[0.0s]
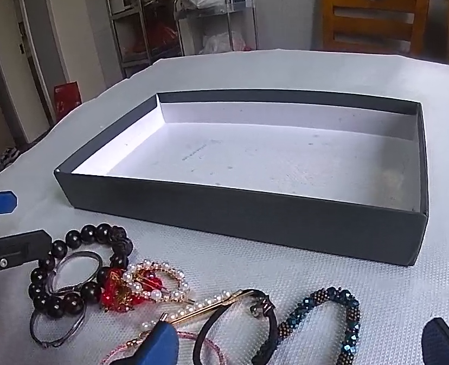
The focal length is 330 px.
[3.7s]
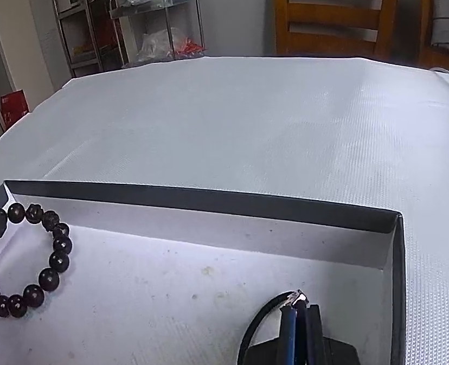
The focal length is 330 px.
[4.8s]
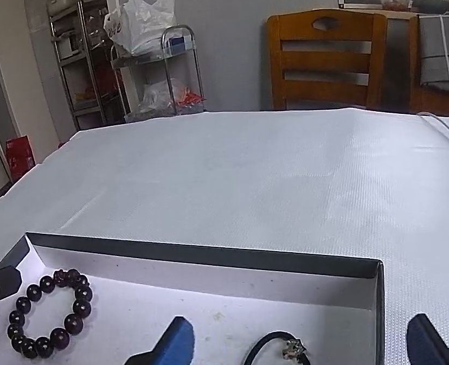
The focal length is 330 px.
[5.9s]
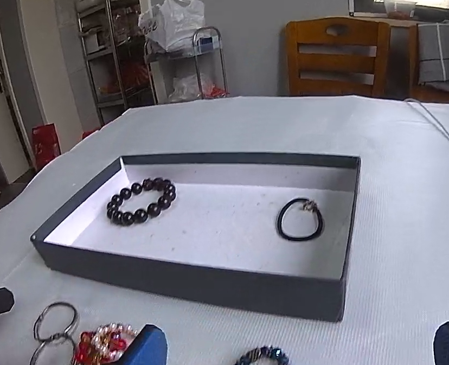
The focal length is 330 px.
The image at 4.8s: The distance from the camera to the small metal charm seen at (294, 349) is 16.1 cm.
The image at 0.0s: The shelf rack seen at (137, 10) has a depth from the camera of 225.8 cm.
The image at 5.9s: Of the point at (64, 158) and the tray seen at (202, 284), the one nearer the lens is the tray seen at (202, 284).
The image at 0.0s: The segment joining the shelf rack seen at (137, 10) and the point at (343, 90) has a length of 235.3 cm.
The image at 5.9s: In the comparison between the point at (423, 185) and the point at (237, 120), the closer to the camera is the point at (423, 185).
